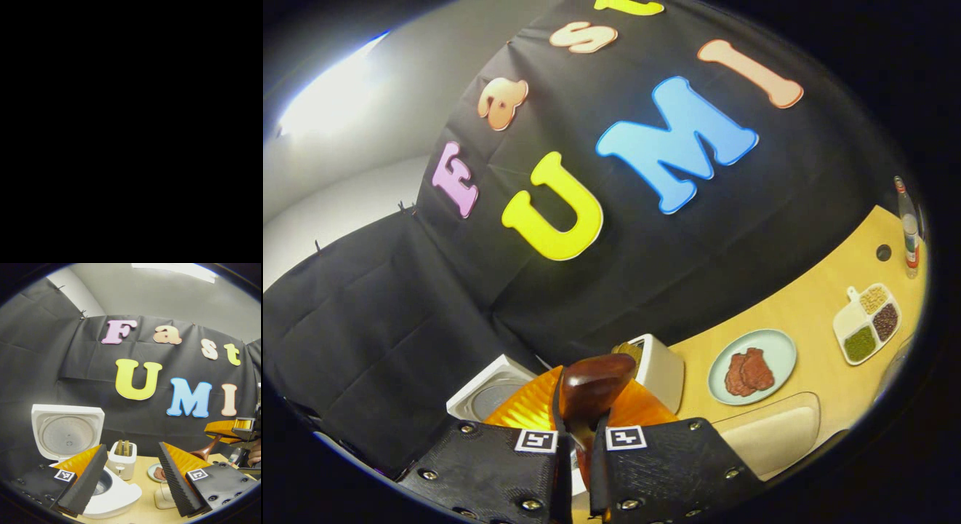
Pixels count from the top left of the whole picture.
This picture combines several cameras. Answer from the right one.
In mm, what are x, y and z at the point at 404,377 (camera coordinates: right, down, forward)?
(-927, 613, 611)

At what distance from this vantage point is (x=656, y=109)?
44.4cm

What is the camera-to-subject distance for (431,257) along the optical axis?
0.675m

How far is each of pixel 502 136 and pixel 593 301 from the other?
0.658 m

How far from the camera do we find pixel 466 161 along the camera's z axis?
64.2 cm

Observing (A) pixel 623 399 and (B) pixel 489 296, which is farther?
(B) pixel 489 296

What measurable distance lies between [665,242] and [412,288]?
36.97 inches

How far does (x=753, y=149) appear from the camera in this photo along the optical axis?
414 millimetres

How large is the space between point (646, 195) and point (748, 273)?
1.122 ft

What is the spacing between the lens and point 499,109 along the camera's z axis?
0.541m

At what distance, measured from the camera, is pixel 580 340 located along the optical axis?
76.6 cm

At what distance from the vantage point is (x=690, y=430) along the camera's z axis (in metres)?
0.058

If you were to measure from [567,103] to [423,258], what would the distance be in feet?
2.603

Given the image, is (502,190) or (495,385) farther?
(502,190)

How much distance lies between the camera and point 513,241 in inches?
27.42

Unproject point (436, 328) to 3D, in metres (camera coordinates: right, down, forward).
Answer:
(-0.651, 0.284, 0.659)

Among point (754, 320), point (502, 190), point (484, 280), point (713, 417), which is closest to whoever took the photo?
point (713, 417)
